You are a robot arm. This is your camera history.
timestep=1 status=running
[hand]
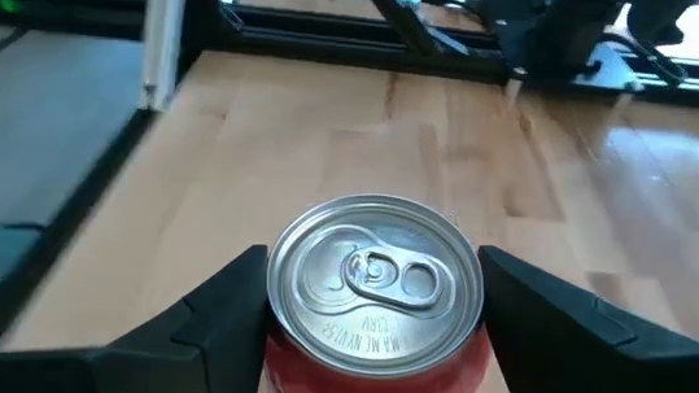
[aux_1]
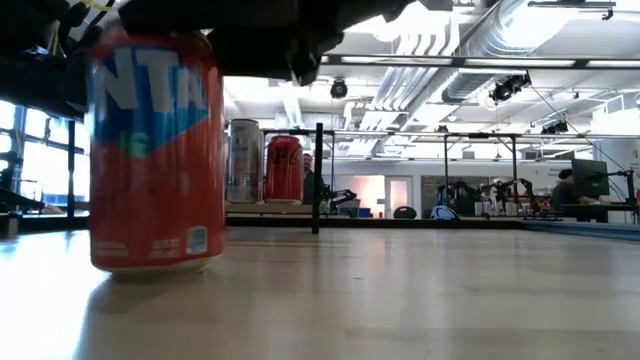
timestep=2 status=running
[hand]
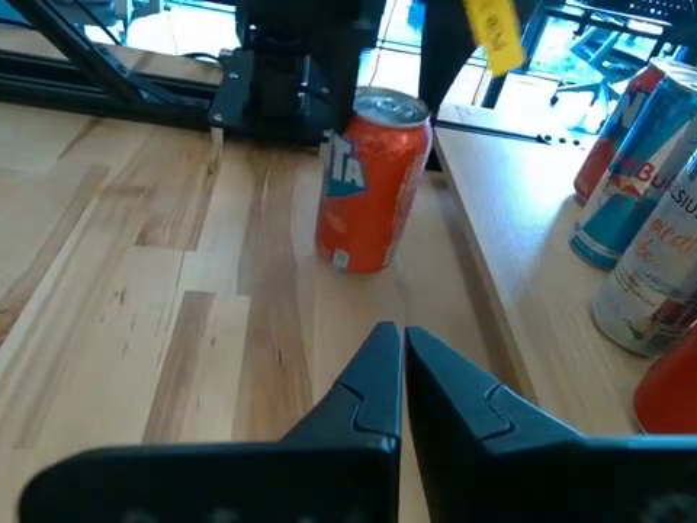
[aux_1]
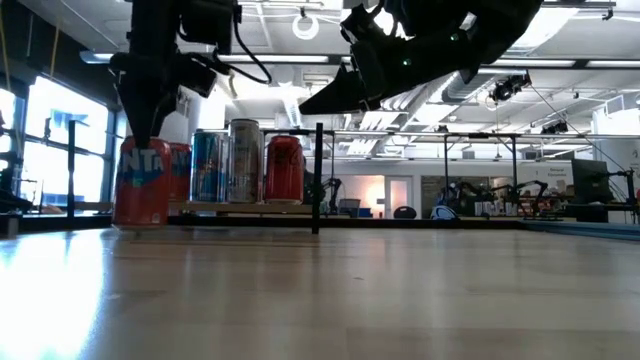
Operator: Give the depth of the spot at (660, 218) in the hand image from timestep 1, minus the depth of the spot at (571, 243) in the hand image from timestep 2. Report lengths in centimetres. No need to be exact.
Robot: -6 cm
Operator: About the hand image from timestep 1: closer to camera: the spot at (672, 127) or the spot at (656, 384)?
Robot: the spot at (656, 384)
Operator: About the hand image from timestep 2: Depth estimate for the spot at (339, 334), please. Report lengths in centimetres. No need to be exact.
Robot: 32 cm
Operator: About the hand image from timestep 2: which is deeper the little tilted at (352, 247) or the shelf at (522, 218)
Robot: the shelf
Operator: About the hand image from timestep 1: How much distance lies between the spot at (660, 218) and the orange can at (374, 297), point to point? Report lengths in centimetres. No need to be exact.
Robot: 31 cm
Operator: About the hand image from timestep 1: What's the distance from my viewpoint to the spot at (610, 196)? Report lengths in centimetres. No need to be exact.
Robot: 32 cm
